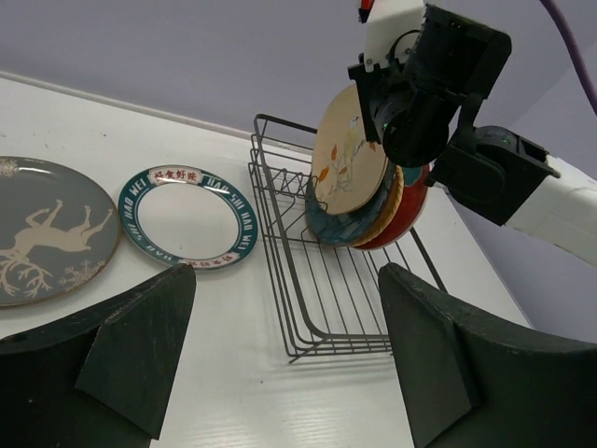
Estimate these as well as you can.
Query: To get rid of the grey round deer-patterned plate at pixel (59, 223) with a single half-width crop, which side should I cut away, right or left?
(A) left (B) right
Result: A
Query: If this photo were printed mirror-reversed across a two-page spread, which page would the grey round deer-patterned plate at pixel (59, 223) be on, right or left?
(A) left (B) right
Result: B
